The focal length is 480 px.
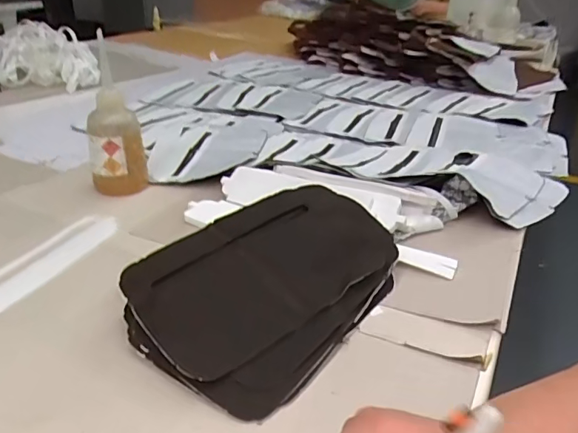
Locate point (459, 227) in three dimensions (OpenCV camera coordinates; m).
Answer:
(0.187, 0.013, 0.525)

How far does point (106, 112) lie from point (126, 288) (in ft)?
0.918

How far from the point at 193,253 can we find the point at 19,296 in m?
0.155

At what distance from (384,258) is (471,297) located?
0.258 feet

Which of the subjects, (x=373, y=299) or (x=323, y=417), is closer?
(x=323, y=417)

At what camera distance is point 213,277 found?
0.379 metres

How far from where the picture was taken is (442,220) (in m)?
0.532

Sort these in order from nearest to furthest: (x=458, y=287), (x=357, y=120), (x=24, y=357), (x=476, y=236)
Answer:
(x=24, y=357) < (x=458, y=287) < (x=476, y=236) < (x=357, y=120)

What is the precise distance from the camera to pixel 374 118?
3.030 ft

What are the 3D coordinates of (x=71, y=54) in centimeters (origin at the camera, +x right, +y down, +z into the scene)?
(-46.9, -35.0, 103.6)

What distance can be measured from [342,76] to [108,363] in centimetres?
111.9

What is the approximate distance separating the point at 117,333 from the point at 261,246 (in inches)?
5.21

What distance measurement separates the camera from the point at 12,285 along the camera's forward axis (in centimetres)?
42.4

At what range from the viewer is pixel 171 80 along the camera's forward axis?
1418mm

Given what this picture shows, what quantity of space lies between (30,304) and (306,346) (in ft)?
0.774

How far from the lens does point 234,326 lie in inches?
13.63

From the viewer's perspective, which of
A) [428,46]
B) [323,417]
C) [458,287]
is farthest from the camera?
[428,46]

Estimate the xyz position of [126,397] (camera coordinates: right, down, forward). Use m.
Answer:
(-0.107, 0.120, 0.316)

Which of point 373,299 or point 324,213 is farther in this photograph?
point 324,213

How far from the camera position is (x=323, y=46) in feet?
4.874

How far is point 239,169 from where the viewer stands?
0.595 m

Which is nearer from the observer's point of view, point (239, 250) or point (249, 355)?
point (249, 355)

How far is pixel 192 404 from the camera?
312mm
